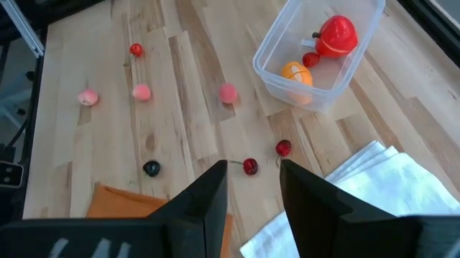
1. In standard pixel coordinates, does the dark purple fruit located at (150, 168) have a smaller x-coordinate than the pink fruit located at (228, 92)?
yes
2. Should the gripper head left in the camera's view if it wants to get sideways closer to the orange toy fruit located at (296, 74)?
no
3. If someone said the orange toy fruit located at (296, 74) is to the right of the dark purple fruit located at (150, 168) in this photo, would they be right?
yes
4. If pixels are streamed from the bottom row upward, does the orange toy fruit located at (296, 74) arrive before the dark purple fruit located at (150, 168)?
no
